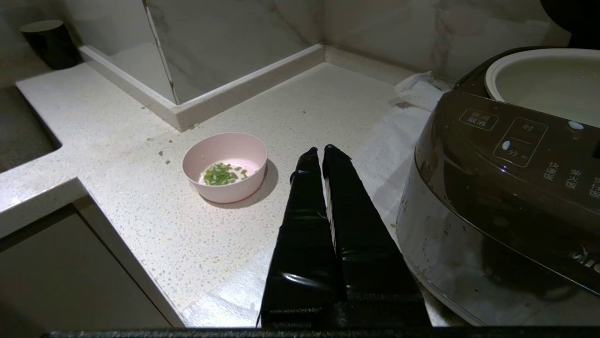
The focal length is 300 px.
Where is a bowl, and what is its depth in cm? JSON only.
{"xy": [234, 190], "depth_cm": 39.2}
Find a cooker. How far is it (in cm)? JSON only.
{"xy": [492, 188], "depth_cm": 17.6}
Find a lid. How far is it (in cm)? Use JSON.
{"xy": [573, 14], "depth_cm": 34.6}
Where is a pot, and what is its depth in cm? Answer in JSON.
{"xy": [539, 84], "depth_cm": 36.9}
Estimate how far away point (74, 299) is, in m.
0.583
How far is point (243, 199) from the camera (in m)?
0.421
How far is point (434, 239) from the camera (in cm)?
23.5
